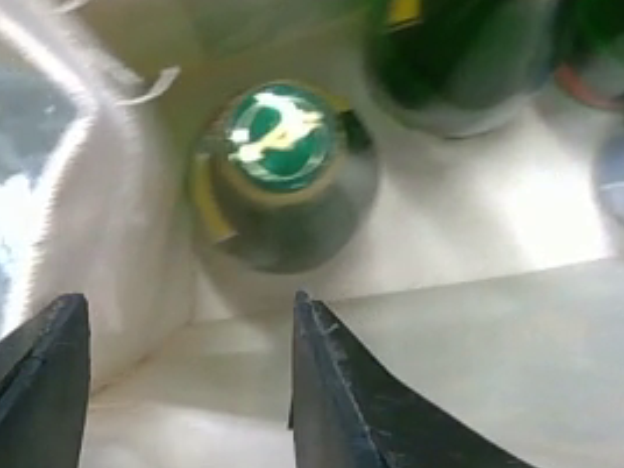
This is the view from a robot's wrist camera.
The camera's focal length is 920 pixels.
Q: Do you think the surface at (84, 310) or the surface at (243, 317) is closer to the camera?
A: the surface at (84, 310)
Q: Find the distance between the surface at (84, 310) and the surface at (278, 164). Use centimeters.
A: 7.7 centimetres
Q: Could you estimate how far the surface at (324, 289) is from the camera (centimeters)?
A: 38.9 centimetres
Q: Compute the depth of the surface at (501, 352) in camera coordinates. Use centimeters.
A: 31.7 centimetres
